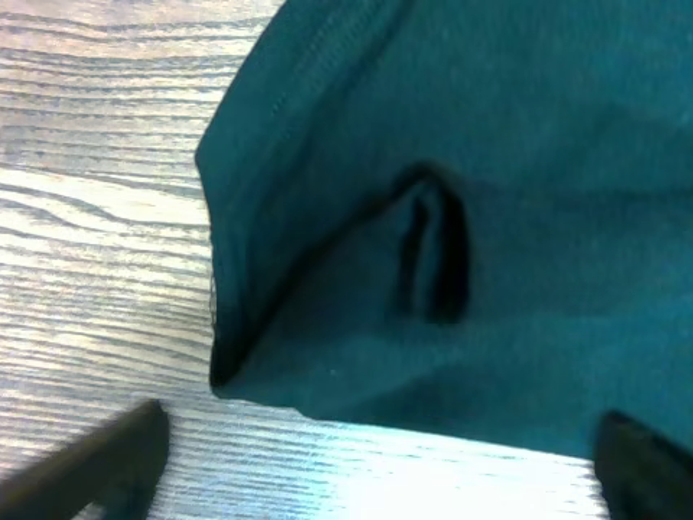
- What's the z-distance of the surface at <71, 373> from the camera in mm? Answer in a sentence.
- The surface at <71, 373> appears at a camera distance of 176mm.
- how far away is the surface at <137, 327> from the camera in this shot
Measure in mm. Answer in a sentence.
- In this image, the depth of the surface at <137, 327> is roughly 174mm.
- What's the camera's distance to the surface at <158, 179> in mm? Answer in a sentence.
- The surface at <158, 179> lies at roughly 169mm from the camera.
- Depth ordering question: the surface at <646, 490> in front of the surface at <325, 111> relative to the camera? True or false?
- true
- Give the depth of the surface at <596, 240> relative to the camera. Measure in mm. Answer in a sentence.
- Relative to the camera, the surface at <596, 240> sits at a depth of 160mm.
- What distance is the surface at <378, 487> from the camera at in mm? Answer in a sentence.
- The surface at <378, 487> lies at roughly 174mm from the camera.
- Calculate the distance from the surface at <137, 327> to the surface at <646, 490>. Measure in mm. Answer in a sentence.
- The surface at <137, 327> and the surface at <646, 490> sit about 160mm from each other.
